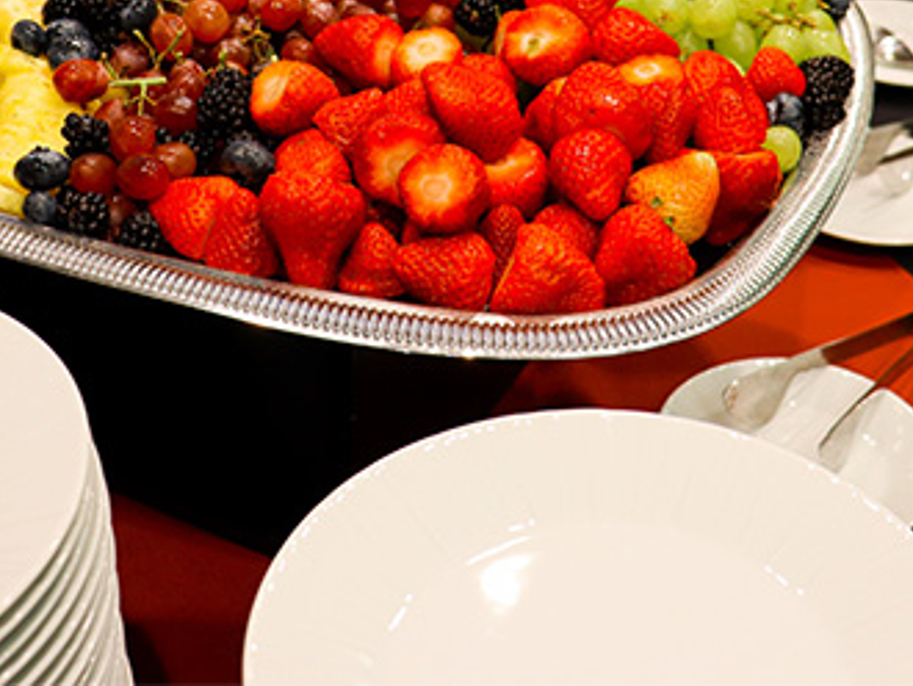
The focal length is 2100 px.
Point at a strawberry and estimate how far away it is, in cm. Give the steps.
Pixel: (546, 277)
Edge pixels: (502, 275), (601, 280)
Size in pixels = √((601 - 502)² + (280 - 275)²) = 99 px
Real size ≈ 3.9 cm
Distance = focal length × real size / size in pixels = 2100 × 3.9 / 99 = 82.7 cm
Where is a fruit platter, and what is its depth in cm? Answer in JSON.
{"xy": [311, 92], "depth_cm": 88.2}
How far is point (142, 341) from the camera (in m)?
0.87
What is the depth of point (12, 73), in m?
0.95
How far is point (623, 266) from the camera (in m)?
0.83
